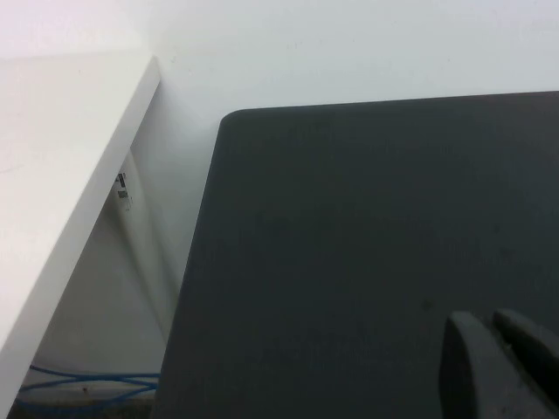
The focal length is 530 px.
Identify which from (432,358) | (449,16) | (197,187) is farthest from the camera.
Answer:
(197,187)

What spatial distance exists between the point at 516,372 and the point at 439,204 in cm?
42.1

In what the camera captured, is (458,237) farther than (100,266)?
No

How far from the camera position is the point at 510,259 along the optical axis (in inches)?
17.07

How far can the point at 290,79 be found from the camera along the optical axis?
2.086 ft

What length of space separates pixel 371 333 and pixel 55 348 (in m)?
0.757

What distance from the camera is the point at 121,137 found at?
525 mm

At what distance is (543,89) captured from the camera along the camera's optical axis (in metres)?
0.633

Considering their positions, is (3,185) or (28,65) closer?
(3,185)

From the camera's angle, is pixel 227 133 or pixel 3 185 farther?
pixel 227 133

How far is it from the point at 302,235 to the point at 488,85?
32.5 cm

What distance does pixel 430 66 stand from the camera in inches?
24.43

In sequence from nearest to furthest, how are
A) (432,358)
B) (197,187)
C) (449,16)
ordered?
(432,358) < (449,16) < (197,187)

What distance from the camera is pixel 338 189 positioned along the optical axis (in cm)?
52.0

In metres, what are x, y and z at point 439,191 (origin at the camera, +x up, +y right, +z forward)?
(0.022, 0.151, 0.508)

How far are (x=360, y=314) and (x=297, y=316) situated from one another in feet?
0.155

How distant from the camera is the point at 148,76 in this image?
2.000ft

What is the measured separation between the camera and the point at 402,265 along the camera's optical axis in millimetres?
435

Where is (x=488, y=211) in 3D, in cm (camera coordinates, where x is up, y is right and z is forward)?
(0.3, 18.6, 48.1)

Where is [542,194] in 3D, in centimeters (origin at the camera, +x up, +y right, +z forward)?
(1.9, 24.2, 49.7)

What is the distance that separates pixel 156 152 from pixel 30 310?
1.241 feet

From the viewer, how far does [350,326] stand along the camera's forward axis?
1.283 feet

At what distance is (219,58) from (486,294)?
15.65 inches
